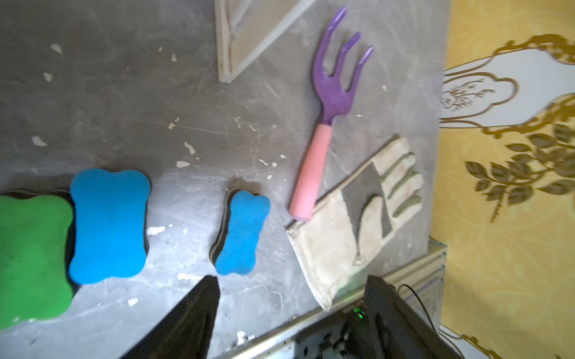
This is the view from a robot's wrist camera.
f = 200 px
The move that takes the tool tip to the purple garden fork at pixel column 336, row 99, in its own frame, is 5.7 centimetres right, 5.5 centimetres up and 19.0 centimetres forward.
The alignment correction needed for the blue eraser at pixel column 108, row 195 in the gripper's frame is 12.0 centimetres left and 1.6 centimetres up.
The pink handle at pixel column 304, row 197 lies to the gripper's right.
The approach depth from the fingertips to the pink handle at pixel column 304, row 197 is about 12.1 centimetres.
